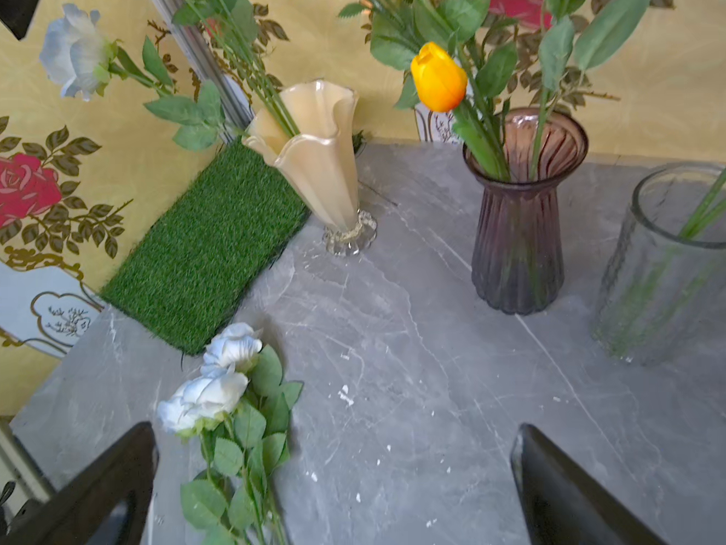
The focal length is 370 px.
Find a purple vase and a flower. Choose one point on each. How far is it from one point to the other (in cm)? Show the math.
Purple vase: pixel (518, 260), depth: about 37.5 cm
Flower: pixel (15, 190), depth: about 59.7 cm
Offset across the image: about 70.6 cm
Depth offset = 59.7 - 37.5 = 22.2 cm
Straight-line distance = sqrt(offset across the image^2 + depth offset^2) = sqrt(70.6^2 + 22.2^2) = 74.0 cm
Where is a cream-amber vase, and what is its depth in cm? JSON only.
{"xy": [313, 158], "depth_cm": 42.7}
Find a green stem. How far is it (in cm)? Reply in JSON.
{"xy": [719, 183], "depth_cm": 25.8}
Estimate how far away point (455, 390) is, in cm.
42.0
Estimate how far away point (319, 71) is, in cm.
71.7
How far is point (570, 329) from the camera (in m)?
0.422
